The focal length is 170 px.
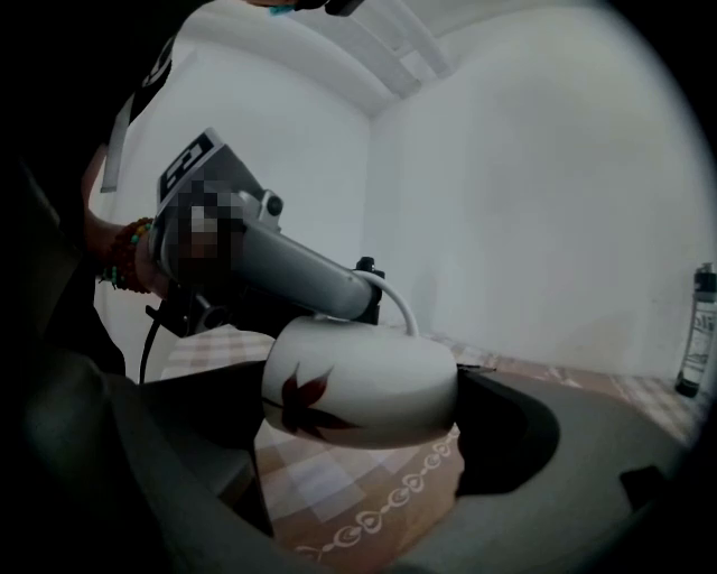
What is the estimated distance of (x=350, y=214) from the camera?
669 millimetres

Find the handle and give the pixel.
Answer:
(400,303)

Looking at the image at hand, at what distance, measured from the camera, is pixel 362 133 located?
0.66 metres

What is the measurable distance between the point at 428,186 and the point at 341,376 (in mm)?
620

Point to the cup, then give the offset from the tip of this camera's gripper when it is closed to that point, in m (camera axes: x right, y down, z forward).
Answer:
(360, 386), offset (0.007, -0.012, -0.045)

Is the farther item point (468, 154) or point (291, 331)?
point (468, 154)

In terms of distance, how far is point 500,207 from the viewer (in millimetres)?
353

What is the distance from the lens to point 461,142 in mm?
406

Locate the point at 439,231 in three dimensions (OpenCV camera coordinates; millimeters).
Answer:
(247, -160, 485)

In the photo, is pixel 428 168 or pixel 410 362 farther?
pixel 428 168

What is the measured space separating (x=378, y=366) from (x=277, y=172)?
2.102 feet

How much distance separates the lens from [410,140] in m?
0.54

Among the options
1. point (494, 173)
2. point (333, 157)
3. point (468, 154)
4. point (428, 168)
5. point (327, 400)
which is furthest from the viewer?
point (333, 157)

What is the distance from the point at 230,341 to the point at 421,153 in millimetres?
830

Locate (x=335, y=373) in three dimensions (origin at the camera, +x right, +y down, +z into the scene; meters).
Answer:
(-0.010, 0.037, 0.063)

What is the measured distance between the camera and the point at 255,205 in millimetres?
114

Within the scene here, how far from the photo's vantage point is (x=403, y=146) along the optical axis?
565mm

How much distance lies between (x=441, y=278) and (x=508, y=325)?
0.740 feet

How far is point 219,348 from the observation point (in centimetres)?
28.0
